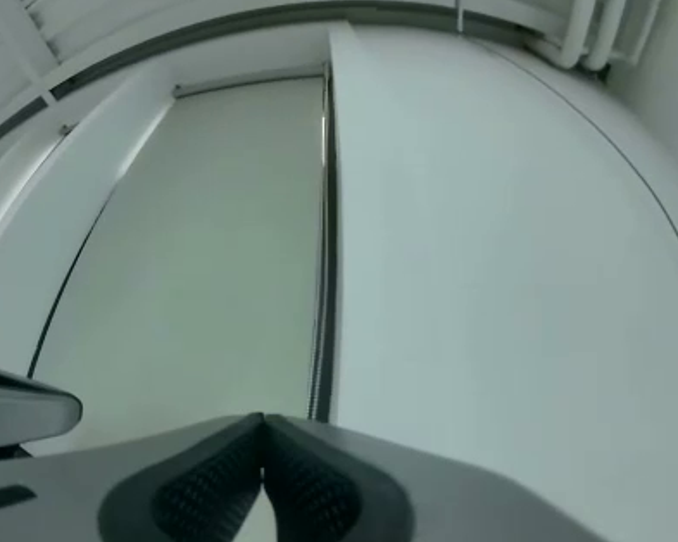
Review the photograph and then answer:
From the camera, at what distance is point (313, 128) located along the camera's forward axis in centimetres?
81.4

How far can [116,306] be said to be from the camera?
464mm

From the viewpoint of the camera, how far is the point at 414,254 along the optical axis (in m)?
0.284

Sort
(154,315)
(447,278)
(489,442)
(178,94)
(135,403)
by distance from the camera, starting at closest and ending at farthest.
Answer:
(489,442) → (447,278) → (135,403) → (154,315) → (178,94)

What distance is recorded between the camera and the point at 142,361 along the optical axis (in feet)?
1.352

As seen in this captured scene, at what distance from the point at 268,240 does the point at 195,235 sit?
0.627 feet

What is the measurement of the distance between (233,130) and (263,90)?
332 millimetres

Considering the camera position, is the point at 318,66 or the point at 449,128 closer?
the point at 449,128

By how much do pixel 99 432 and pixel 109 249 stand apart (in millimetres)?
487

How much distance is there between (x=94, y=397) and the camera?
1.182 feet

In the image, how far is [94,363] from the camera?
394mm

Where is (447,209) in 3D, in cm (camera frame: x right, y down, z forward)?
(13.6, -7.5, 32.4)

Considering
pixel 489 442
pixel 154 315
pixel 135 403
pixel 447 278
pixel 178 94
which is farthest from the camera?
pixel 178 94

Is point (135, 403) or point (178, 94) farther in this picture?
point (178, 94)

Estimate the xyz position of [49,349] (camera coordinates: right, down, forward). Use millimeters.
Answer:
(-727, 199, 385)

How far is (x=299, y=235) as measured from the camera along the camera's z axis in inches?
23.23

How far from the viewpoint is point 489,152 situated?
1.331 ft

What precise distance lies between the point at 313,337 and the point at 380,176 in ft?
0.973

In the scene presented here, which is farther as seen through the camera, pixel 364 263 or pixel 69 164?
pixel 69 164

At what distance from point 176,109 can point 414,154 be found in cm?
113.2

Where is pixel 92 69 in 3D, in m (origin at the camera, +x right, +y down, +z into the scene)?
(-1.386, -1.299, 0.904)

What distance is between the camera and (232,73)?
39.79 inches

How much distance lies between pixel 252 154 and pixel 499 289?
2.419 feet
